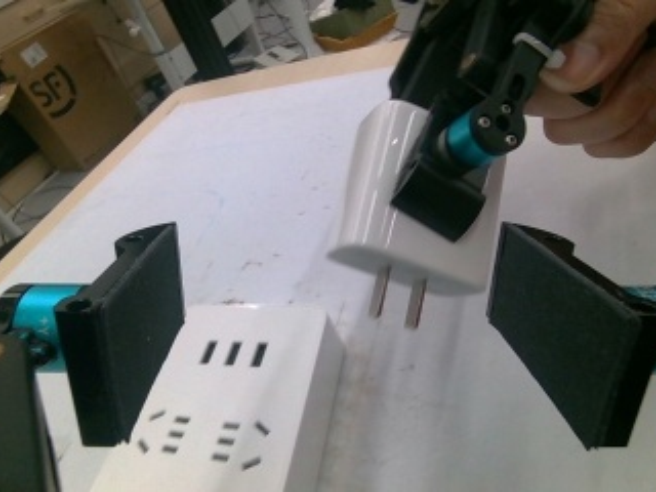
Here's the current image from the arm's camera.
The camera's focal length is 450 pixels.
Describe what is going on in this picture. A hand-held black gripper holds a white plug with two metal prongs above a white power strip on a white tabletop, with the camera's own gripper jaws on either side.
How do the spot at pixel (42,197) and the spot at pixel (556,201) compare, which is closer to the camera? The spot at pixel (556,201).
From the camera, how far is the cardboard box at (56,87), in centimeters? No need to be exact. Write numbers in words. Two hundred twelve centimetres.
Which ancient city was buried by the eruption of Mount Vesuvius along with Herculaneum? Pompeii was buried along with Herculaneum in AD 79.
I need the actual distance from the spot at pixel (247,132) to the spot at pixel (42,197), not the on-screen one. I need it in centimeters. No need to be exact. Write numbers in words. Two hundred nineteen centimetres.
What depth does the camera see the white power strip at (234,411) at, in centimeters? No need to be exact. Write numbers in words. Nineteen centimetres.
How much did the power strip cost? The photo doesn't show what the power strip cost, so I can't tell.
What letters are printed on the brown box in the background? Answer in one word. SF
